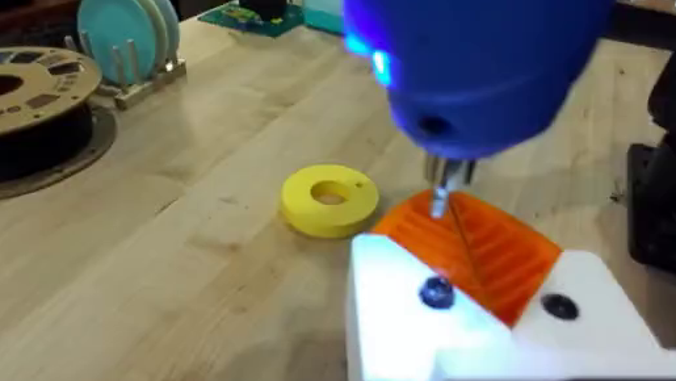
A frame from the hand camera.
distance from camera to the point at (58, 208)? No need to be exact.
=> Close to 17 in.
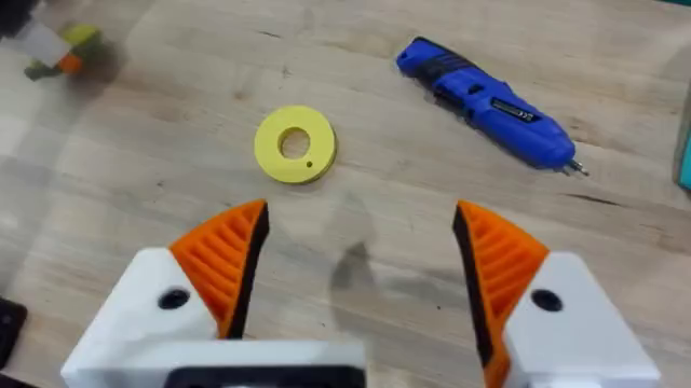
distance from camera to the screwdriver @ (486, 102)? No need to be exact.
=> Close to 16 in.
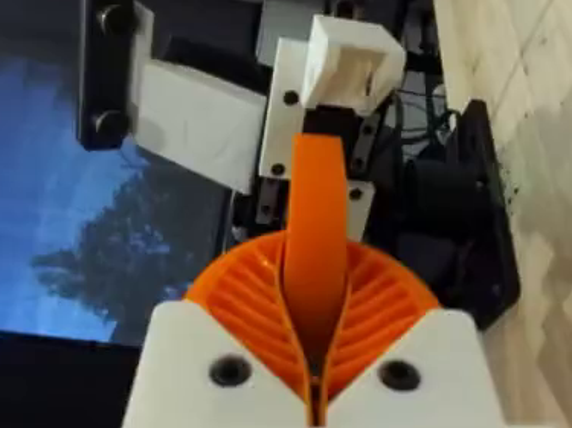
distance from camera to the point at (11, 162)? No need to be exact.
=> Close to 92 in.
